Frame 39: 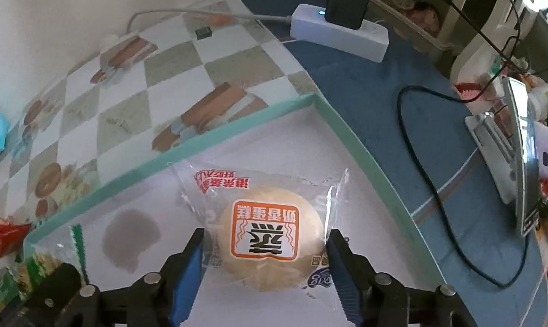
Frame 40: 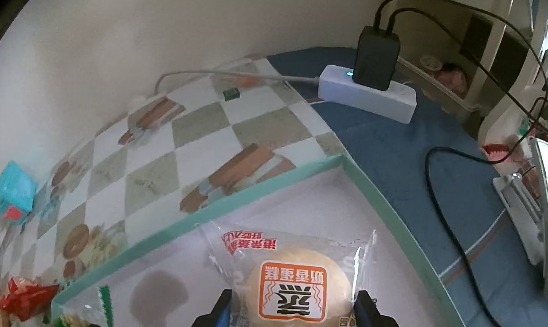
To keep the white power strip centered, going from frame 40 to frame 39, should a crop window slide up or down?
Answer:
up
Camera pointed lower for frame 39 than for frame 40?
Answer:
yes
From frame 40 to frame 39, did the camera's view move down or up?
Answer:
down
